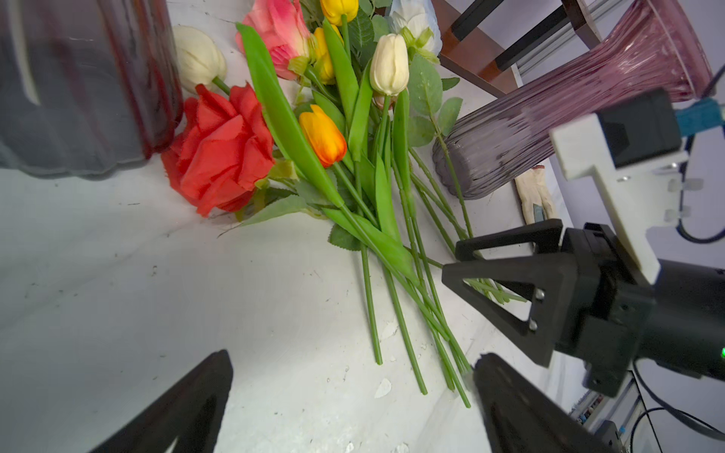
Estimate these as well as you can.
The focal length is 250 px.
up or down, tool frame, gripper line to the slim ribbed vase, how far
A) down by 10.8cm
B) up by 10.8cm
=> B
Where do I need to move, side to side and up and down, to be pointing at the yellow tulip @ (323, 136)?
A) right by 2.5cm; up by 5.6cm
B) left by 2.5cm; up by 5.6cm
C) right by 2.5cm; down by 5.6cm
D) left by 2.5cm; down by 5.6cm
=> B
left or right of the jaws: the slim ribbed vase
A) left
B) right
=> B
